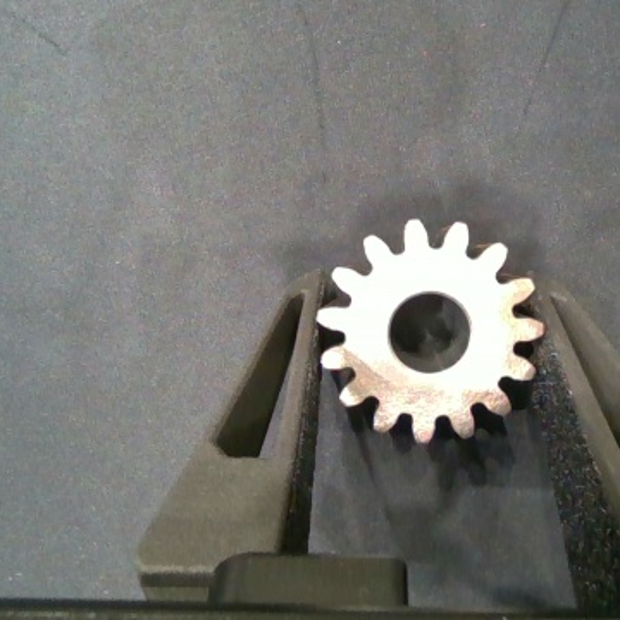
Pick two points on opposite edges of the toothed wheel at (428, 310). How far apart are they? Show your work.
Physical span ≈ 3.9 cm
Edge pixels: (417, 220), (441, 415)
Span in pixels = √((441 - 417)² + (415 - 220)²) = 196 px
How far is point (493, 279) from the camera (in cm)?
11.2
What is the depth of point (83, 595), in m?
0.142
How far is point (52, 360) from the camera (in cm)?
13.6
